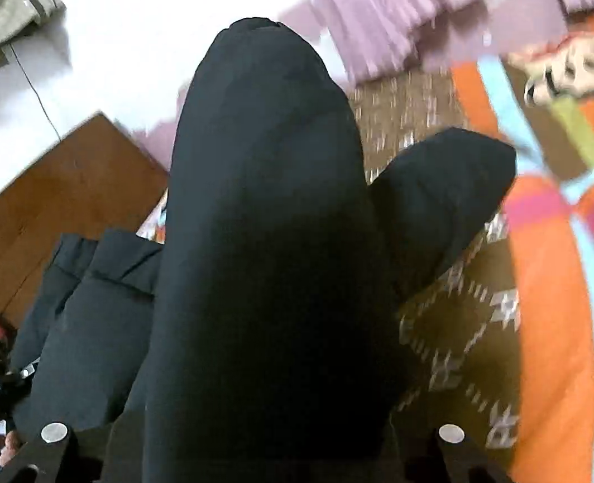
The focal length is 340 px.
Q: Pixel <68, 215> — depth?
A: ~102.7 cm
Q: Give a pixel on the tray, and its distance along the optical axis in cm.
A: not in view
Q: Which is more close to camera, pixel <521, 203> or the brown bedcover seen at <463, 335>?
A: the brown bedcover seen at <463, 335>
